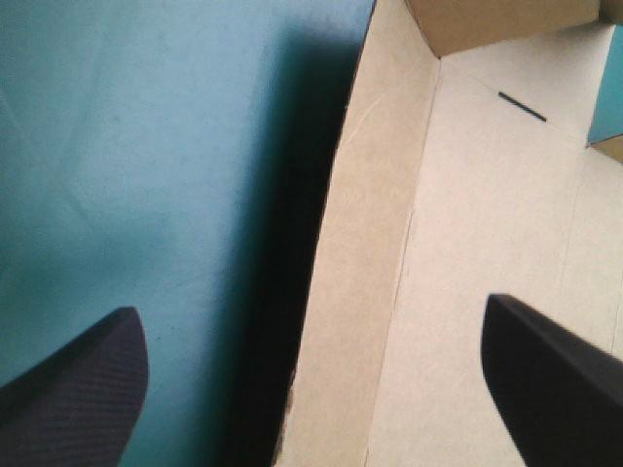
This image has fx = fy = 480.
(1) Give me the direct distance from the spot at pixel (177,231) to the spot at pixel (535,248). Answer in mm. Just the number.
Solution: 280
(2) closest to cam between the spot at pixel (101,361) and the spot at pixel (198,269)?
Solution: spot at pixel (101,361)
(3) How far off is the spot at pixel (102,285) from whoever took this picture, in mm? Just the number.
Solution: 204
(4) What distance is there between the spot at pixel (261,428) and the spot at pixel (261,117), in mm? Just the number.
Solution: 158
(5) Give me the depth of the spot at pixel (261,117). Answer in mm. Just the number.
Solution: 245
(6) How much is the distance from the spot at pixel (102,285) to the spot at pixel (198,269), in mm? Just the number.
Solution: 42
